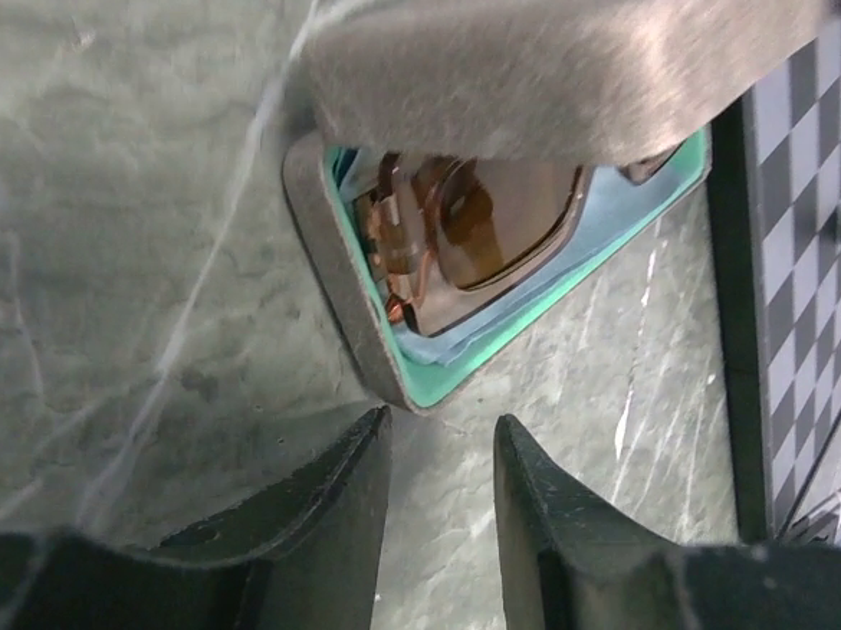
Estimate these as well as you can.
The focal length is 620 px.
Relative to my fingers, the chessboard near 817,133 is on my right.
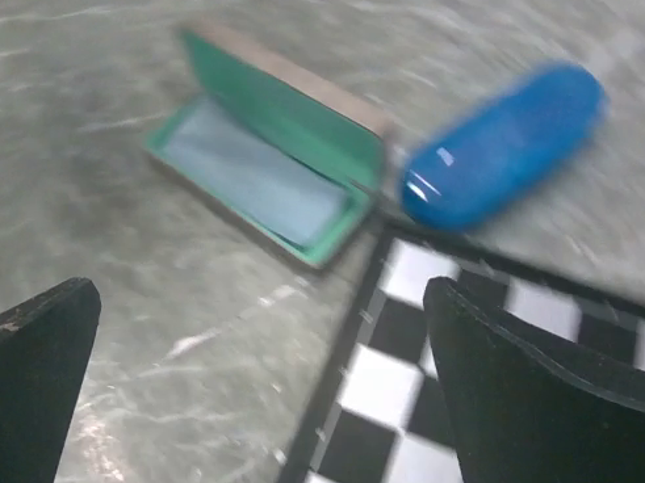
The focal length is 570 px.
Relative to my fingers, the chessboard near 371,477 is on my right.
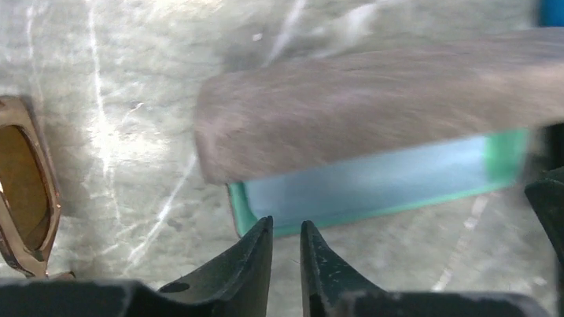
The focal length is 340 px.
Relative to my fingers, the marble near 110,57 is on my left.
